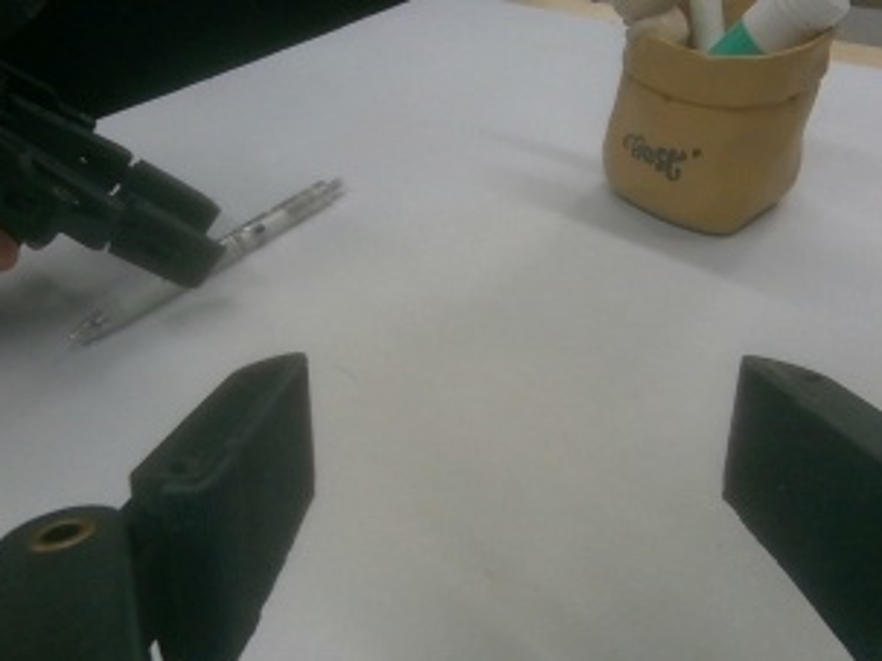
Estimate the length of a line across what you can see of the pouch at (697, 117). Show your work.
Real size ≈ 7.6 cm
Edge pixels: (616, 99), (800, 141)
Size in pixels = √((800 − 616)² + (141 − 99)²) = 189 px
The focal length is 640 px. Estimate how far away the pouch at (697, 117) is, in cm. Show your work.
Distance = focal length × real size / size in pixels = 640 × 7.6 / 189 = 25.7 cm
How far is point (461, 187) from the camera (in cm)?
32.8
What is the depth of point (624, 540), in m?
0.178
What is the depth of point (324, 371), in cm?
24.0
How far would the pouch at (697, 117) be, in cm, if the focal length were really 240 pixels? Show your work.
Distance = focal length × real size / size in pixels = 240 × 7.6 / 189 = 9.7 cm
